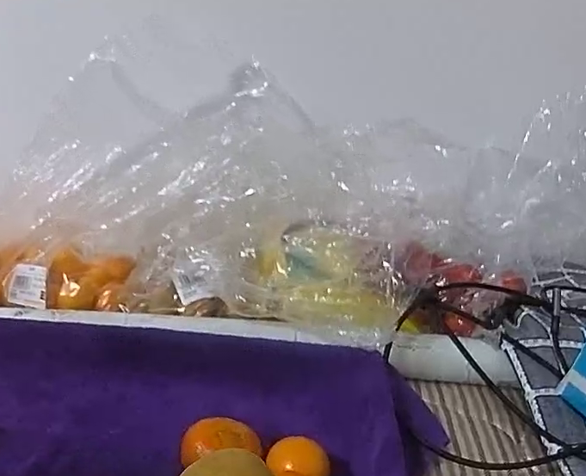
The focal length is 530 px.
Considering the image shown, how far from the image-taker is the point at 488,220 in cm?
42.7

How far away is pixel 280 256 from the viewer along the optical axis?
396 millimetres

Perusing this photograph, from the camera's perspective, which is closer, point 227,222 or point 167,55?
point 227,222

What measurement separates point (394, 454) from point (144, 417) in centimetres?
15.8

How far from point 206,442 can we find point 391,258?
0.188 m

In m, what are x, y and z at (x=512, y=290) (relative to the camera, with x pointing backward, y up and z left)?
(-0.382, -0.032, -0.169)

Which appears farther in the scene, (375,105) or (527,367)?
(375,105)

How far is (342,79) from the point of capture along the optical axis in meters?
0.474

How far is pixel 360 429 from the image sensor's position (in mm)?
281

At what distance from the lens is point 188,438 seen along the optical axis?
25.7cm

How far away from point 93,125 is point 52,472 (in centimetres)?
28.7

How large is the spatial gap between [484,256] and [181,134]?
0.893 ft

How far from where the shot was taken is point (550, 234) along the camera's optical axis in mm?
463

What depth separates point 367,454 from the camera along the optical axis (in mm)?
255

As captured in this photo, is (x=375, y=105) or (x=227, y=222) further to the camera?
(x=375, y=105)

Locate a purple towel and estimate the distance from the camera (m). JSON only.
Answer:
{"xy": [86, 403], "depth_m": 0.316}

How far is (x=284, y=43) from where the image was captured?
0.462 m

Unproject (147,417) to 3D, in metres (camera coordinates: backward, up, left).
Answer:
(-0.307, -0.110, 0.090)
